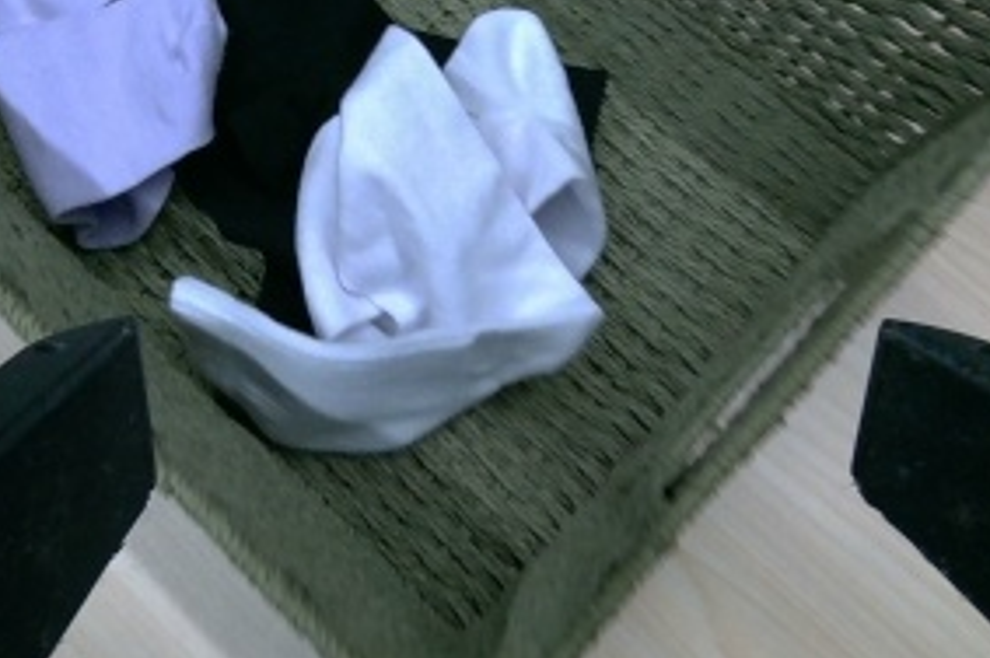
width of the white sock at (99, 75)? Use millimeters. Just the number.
77
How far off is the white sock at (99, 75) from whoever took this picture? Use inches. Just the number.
11.6
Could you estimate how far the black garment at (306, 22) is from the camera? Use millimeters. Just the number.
306
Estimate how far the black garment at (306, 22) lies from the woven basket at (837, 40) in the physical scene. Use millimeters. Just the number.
201
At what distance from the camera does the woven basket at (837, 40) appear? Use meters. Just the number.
0.274
